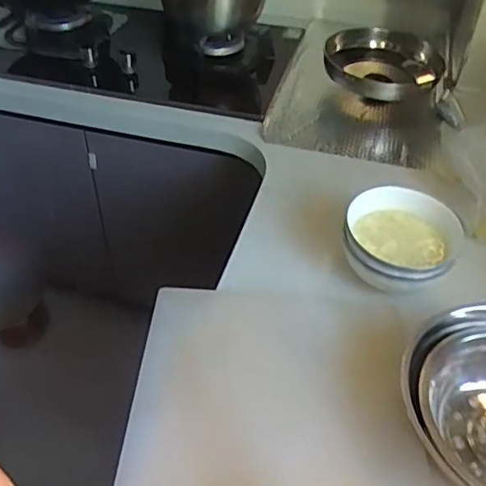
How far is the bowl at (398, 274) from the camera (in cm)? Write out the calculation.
Edges: (343, 238), (464, 238)
Physical size ≈ 16.1 cm
Apparent size = 464 - 343 = 121 px
Focal length ≈ 550 px
Depth = focal length × physical size / apparent size = 550 × 16.1 / 121 = 73.2 cm
